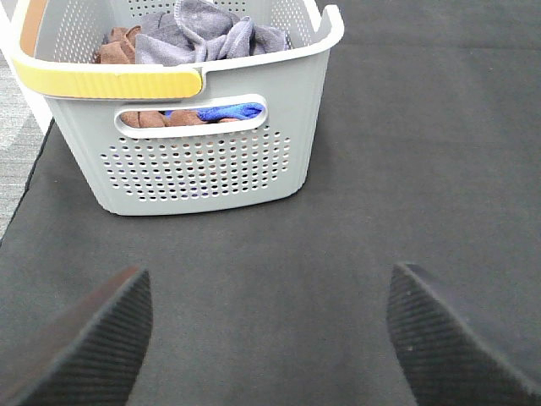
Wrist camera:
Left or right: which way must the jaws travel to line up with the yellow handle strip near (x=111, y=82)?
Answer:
My answer: left.
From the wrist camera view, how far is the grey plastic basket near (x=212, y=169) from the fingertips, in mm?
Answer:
About 279mm straight-line.
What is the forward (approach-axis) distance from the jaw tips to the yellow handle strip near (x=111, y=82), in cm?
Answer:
Approx. 20.2cm.
